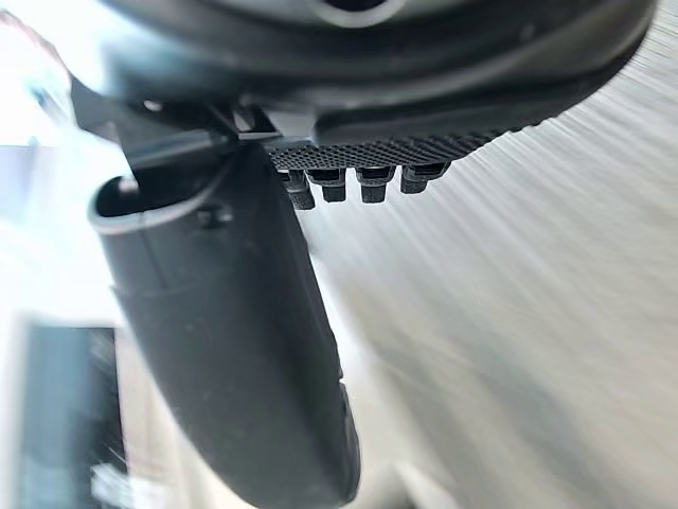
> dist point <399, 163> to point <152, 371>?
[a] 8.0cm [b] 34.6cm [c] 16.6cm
a
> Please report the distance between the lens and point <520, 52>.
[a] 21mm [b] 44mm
b
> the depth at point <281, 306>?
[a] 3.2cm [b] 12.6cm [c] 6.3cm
c
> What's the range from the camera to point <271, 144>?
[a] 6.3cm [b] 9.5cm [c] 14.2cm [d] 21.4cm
a
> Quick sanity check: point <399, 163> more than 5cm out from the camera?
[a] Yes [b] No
a
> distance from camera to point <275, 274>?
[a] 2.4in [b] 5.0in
a
